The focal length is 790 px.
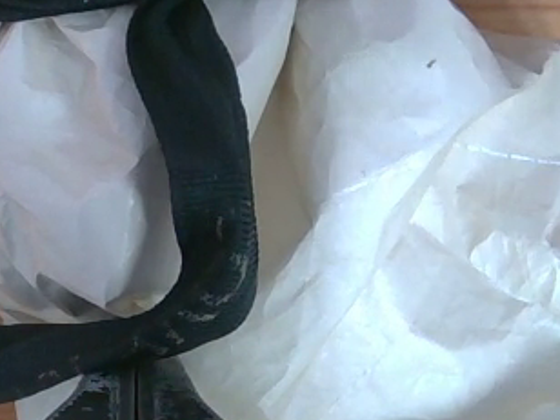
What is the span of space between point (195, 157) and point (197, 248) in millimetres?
12

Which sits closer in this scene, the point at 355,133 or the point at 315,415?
the point at 355,133

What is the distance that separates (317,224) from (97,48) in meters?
0.044

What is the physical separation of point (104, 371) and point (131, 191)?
2.8 centimetres

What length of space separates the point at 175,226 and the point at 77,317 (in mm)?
27

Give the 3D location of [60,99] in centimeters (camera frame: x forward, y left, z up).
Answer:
(10.7, 3.1, 1.6)

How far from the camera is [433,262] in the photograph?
15.3 cm

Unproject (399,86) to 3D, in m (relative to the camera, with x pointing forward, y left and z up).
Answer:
(0.121, -0.017, 0.018)

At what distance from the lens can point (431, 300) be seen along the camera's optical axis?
0.154 m

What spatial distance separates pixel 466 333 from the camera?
15.6cm

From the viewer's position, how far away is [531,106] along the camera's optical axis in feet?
0.506

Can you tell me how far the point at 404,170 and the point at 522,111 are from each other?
0.039 m

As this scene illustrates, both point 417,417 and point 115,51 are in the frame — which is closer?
point 115,51

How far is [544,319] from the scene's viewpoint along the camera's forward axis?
158 millimetres

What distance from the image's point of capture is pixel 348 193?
12.5 centimetres

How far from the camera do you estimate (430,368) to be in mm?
155

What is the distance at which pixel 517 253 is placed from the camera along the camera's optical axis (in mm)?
156

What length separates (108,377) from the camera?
0.361 feet

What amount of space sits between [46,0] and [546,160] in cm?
9.9

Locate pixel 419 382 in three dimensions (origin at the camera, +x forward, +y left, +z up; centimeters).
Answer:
(15.6, -2.6, -3.3)

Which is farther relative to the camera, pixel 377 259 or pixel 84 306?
pixel 377 259
